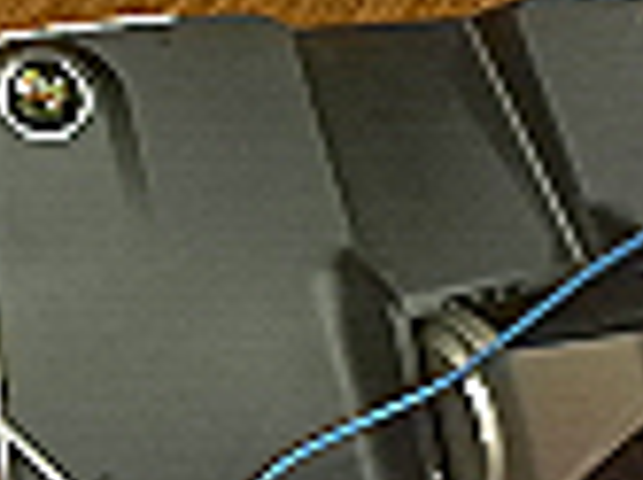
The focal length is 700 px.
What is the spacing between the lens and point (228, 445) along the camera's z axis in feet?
1.309

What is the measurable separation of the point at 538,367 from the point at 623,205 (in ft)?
0.823

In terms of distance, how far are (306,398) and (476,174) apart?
228 mm

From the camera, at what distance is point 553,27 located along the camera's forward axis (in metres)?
0.568

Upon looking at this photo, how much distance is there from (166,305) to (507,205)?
272 millimetres

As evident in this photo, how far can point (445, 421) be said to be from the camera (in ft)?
1.275

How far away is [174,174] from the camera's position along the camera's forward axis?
1.462 ft

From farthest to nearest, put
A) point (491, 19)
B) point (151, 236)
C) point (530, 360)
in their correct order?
point (491, 19) → point (151, 236) → point (530, 360)

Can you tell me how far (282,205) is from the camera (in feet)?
1.499

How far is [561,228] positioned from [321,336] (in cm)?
23.2

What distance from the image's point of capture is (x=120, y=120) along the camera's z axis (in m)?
0.446

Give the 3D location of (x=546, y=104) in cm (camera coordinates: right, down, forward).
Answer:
(17.5, -10.5, 54.8)

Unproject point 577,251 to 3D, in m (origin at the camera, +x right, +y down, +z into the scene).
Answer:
(0.199, 0.009, 0.543)

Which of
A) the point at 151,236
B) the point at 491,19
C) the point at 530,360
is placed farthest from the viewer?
the point at 491,19

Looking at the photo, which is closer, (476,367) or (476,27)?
(476,367)

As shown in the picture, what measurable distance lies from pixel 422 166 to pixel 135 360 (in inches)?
9.81

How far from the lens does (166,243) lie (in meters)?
0.432

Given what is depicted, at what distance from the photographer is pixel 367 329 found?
43.4cm

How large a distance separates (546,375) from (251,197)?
0.213 m

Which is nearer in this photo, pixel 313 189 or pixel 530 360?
pixel 530 360

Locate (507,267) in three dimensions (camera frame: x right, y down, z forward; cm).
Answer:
(13.9, 2.1, 52.4)

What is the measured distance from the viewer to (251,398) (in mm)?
411
